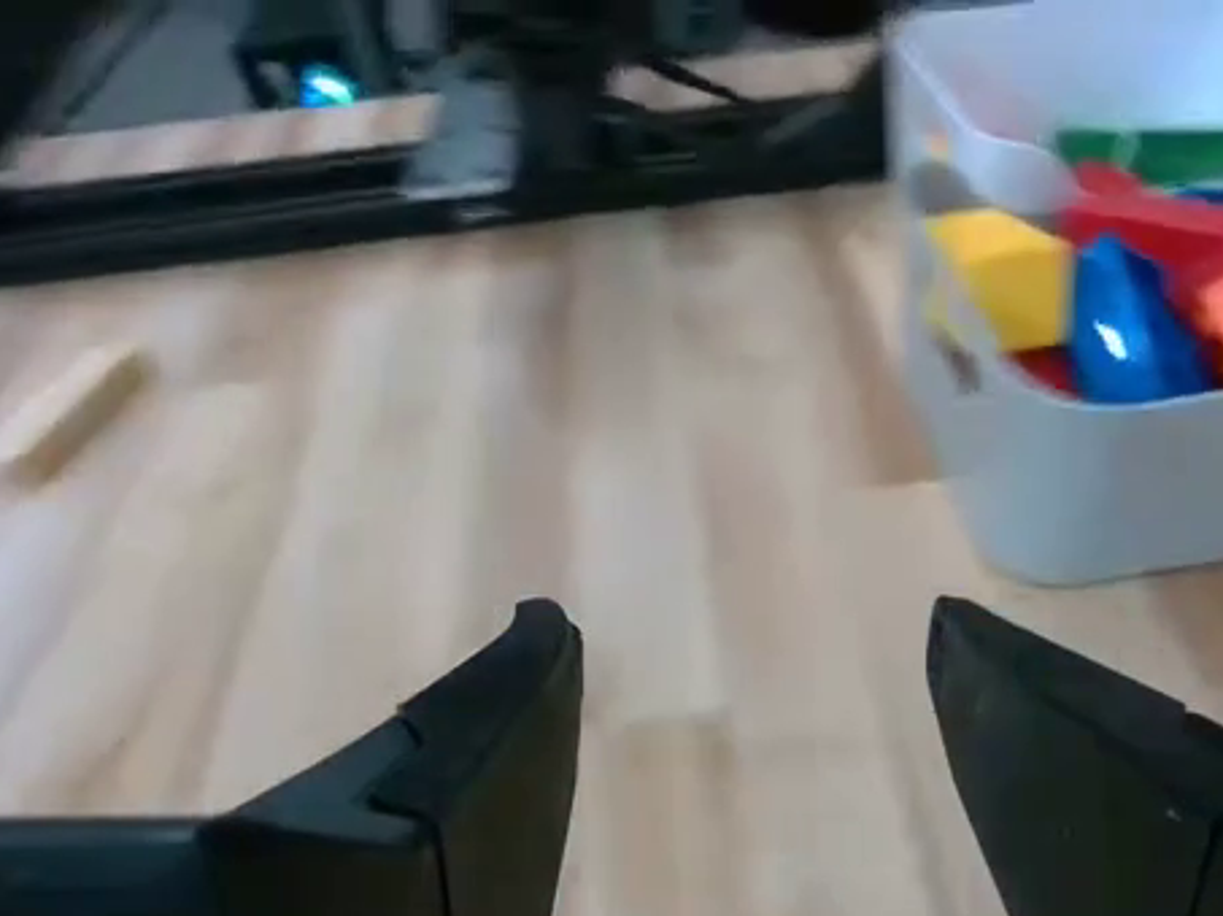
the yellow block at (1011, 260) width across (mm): 29
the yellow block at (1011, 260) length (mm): 46
